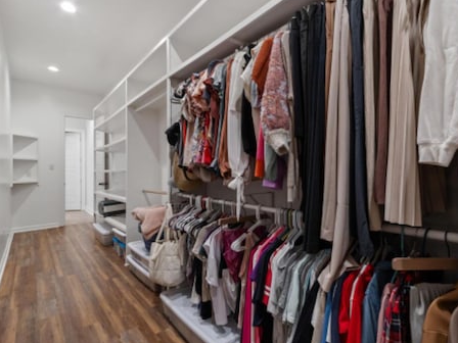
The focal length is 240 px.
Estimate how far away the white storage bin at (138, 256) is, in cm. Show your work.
Edge pixels: (139, 240), (139, 265)
Real size ≈ 26.2 cm
Size in the image = 265 − 240 = 25 px
Depth = focal length × real size ÷ size in the image = 240 × 26.2 ÷ 25 = 251.5 cm
